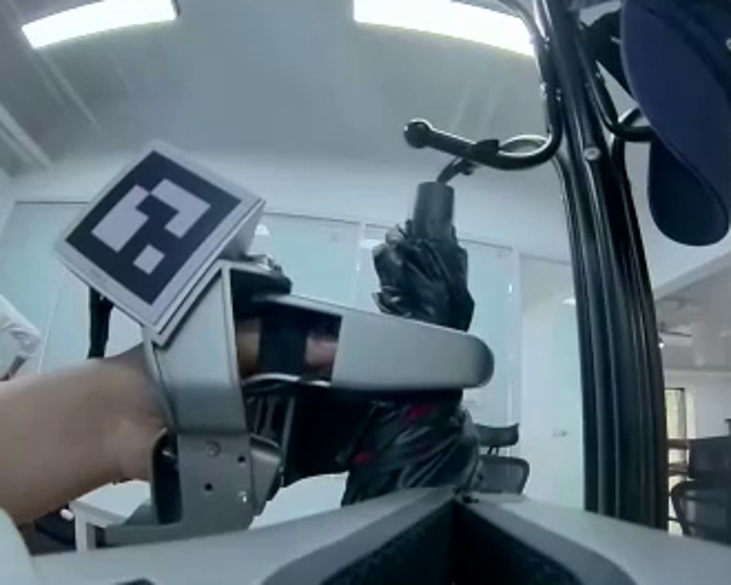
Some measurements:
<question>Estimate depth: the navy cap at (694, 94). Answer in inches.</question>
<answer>Close to 4.2 in.</answer>
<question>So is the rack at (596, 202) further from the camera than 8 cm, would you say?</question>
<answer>yes</answer>
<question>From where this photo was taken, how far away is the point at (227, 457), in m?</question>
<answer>That's 0.117 m.</answer>
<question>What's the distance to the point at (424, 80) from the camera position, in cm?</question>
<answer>About 198.5 cm from the camera.</answer>
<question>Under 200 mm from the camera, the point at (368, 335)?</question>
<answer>yes</answer>
